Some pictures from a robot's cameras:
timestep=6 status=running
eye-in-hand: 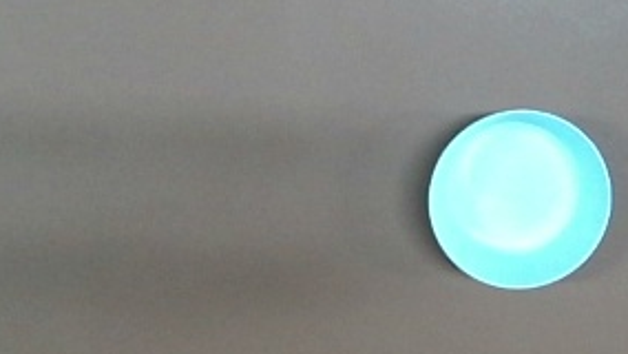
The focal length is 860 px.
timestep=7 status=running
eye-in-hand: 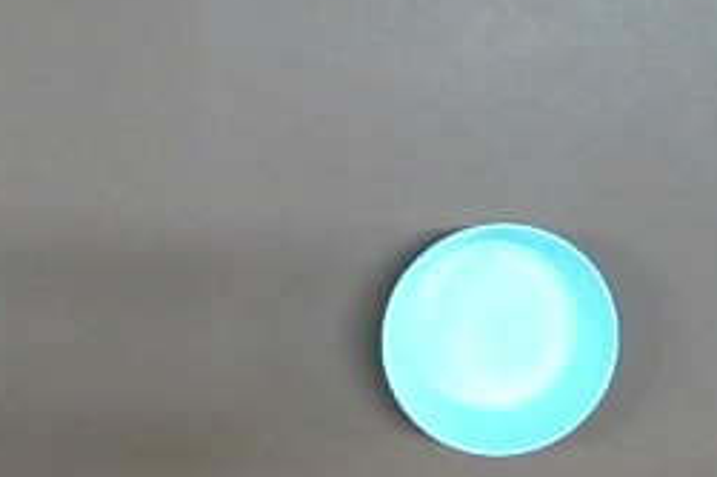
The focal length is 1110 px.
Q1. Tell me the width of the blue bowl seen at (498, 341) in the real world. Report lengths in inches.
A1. Roughly 4.8 inches.

